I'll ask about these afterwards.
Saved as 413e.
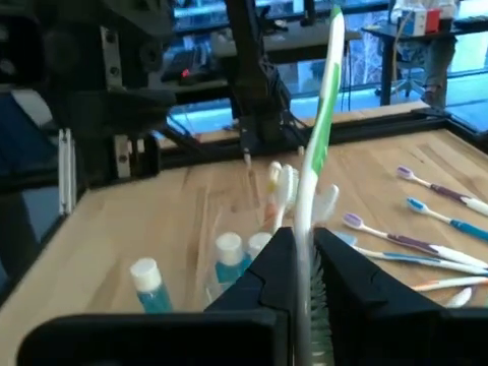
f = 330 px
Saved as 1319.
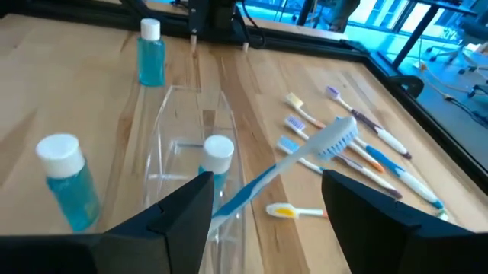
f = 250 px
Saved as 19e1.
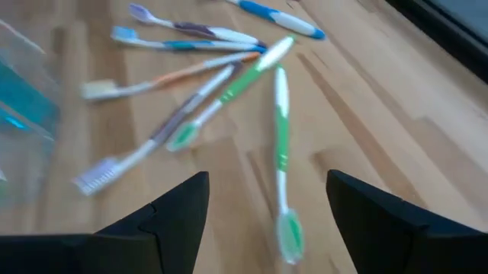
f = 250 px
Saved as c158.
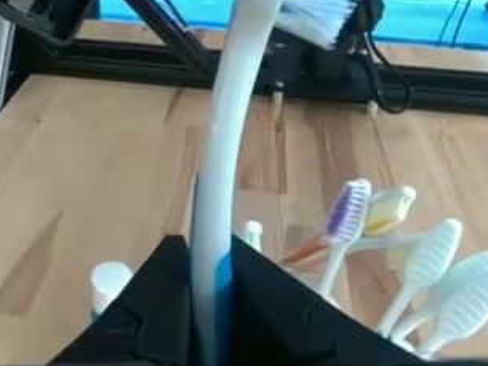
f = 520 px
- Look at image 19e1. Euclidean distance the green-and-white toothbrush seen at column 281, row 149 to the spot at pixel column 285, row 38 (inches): 5.4
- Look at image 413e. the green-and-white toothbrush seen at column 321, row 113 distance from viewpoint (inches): 4.8
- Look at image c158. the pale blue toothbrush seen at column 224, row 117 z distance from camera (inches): 3.3
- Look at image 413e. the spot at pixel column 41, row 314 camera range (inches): 15.3
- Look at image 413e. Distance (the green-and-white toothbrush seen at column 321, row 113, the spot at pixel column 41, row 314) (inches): 16.1
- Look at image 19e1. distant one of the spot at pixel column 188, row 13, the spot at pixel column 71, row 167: spot at pixel column 188, row 13
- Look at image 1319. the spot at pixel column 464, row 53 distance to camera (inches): 135.0
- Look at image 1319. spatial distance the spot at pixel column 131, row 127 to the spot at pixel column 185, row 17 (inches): 12.7
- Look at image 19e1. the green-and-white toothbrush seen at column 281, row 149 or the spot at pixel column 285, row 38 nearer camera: green-and-white toothbrush seen at column 281, row 149
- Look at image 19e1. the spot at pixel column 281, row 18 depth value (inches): 11.3
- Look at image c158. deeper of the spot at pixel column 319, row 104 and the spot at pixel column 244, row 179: spot at pixel column 319, row 104
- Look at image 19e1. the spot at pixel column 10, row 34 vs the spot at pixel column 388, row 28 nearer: spot at pixel column 388, row 28
